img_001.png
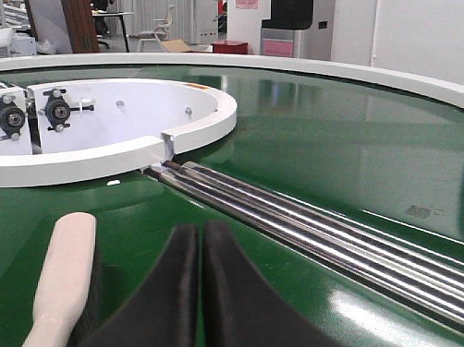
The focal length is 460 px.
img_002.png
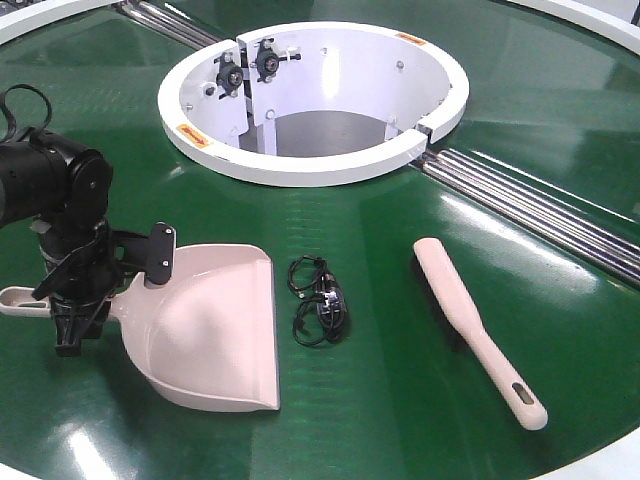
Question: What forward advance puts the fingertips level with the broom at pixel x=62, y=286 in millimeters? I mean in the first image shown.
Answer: 165 mm.

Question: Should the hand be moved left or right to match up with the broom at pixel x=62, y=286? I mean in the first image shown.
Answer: Left.

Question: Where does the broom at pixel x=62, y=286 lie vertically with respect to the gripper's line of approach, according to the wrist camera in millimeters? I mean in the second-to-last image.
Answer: Down by 140 mm.

